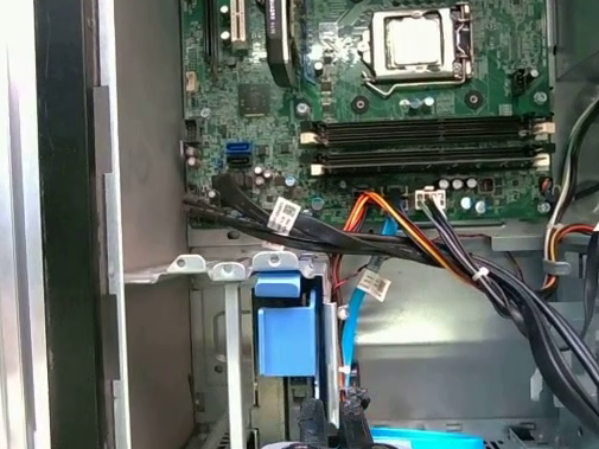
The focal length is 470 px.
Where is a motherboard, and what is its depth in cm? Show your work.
Location: (349, 70)
Endpoints: (185, 85), (549, 85)
Size in the image = 549 - 185 = 364 px
True size ≈ 24.2 cm
Depth = focal length · true size / size in the image = 470 · 24.2 / 364 = 31.2 cm
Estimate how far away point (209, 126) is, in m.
0.320
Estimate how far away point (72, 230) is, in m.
0.165
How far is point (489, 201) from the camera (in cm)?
30.9
